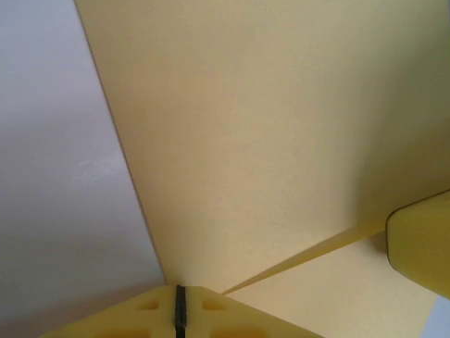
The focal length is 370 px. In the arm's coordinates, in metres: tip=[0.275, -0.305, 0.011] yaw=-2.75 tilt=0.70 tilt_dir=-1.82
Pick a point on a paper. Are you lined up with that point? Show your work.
Paper: at (270, 112)
Going straight down, the gripper lands at: (175, 299)
Gap right in the image ≈ 0.029 m
Gap up in the image ≈ 0.053 m
Image right, in the arm's axes = (cos(yaw), sin(yaw)) = (cos(-2.75), sin(-2.75)) = (-0.924, -0.382)
Image up, in the arm's axes = (-sin(yaw), cos(yaw)) = (0.382, -0.924)
Move = gap right × image right + gap up × image up = 0.029 × (-0.924, -0.382) + 0.053 × (0.382, -0.924) = (-0.007, -0.060) m
Target = tip + move = (0.275, -0.305) + (-0.007, -0.060) = (0.268, -0.365) m
Length of the move = √((-0.007)² + (-0.060)²) = 0.060 m
Lined up (within 0.02 m)? 0.060 ≥ 0.02, so no
